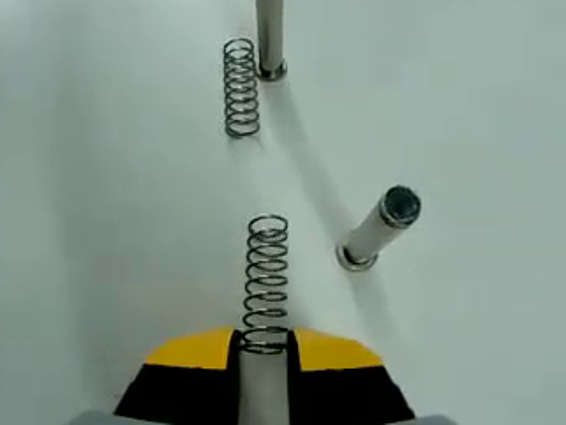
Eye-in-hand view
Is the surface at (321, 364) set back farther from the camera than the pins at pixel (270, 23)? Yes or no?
no
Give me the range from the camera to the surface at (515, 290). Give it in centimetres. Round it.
Relative to the camera, the surface at (515, 290) sits at a depth of 15 centimetres.
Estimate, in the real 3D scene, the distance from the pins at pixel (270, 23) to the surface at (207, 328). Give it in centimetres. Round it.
The distance from the pins at pixel (270, 23) to the surface at (207, 328) is 13 centimetres.
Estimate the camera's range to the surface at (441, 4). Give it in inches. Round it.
The estimated depth of the surface at (441, 4) from the camera is 8 inches.
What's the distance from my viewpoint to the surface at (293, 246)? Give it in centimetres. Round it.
In this image, the depth of the surface at (293, 246) is roughly 15 centimetres.
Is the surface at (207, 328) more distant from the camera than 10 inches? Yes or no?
no
